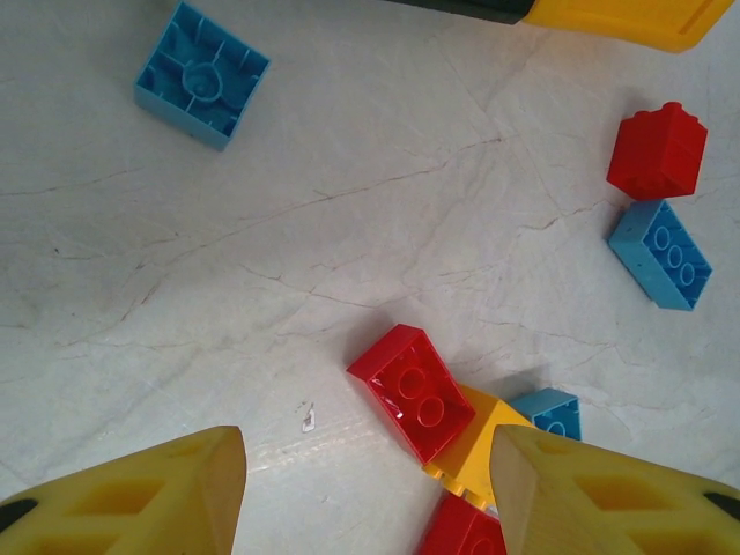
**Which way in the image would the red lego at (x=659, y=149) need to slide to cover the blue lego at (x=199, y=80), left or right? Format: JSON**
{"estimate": "left"}

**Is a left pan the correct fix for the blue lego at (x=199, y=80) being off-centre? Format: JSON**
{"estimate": "yes"}

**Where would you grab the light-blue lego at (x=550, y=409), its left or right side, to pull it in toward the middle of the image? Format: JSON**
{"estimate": "left"}

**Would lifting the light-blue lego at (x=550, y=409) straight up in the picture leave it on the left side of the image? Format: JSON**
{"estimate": "no"}

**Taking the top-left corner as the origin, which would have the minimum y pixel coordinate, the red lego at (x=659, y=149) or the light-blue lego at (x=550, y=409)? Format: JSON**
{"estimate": "the red lego"}

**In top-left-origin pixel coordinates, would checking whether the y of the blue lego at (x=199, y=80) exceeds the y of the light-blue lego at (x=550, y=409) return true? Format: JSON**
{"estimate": "no"}

